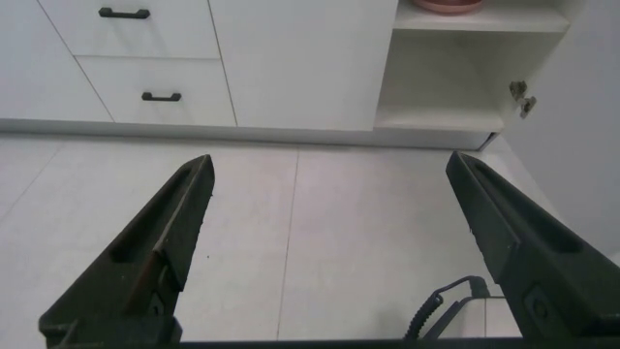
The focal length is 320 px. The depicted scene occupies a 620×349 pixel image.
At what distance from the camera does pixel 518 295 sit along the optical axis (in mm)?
88

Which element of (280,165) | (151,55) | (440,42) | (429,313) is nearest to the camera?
(429,313)

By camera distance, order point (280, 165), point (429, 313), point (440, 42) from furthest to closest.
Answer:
point (440, 42), point (280, 165), point (429, 313)

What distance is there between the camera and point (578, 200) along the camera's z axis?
0.675 m

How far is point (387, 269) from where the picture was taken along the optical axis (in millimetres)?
752

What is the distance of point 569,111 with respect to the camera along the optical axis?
2.226ft

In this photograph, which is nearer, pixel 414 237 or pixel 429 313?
pixel 429 313

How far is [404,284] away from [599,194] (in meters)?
0.438

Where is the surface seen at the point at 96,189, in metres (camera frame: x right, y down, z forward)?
(-0.607, 0.026, 0.898)

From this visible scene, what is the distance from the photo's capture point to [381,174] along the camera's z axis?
3.092 ft

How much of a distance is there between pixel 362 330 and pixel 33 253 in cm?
81.2

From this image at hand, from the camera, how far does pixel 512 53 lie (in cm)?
84.1

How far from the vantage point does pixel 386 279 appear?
0.738m

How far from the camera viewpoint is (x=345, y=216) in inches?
33.41

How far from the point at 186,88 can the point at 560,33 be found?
887 mm

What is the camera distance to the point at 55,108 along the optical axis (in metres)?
0.900

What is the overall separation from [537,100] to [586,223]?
0.306 m

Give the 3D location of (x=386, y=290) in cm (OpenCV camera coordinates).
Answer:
(17.6, 25.1, 72.0)

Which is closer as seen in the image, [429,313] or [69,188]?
[429,313]

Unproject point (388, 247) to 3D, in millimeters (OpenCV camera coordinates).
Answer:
(200, 168, 791)

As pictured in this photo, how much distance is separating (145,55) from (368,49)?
0.528 meters

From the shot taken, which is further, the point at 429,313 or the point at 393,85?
the point at 393,85

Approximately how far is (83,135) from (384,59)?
974 millimetres
